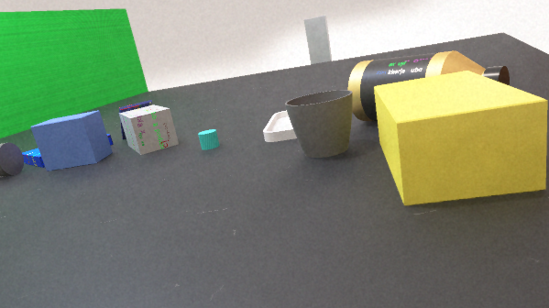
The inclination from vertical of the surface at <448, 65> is 40°.
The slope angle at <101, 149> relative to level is 90°.
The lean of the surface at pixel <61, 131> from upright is 0°.
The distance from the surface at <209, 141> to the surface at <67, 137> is 7 inches.
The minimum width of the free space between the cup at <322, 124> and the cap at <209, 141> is 5 inches.
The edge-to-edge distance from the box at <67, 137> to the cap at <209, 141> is 6 inches.
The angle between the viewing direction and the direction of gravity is 75°.
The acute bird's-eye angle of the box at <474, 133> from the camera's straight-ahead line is 10°.
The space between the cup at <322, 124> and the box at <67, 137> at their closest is 11 inches.
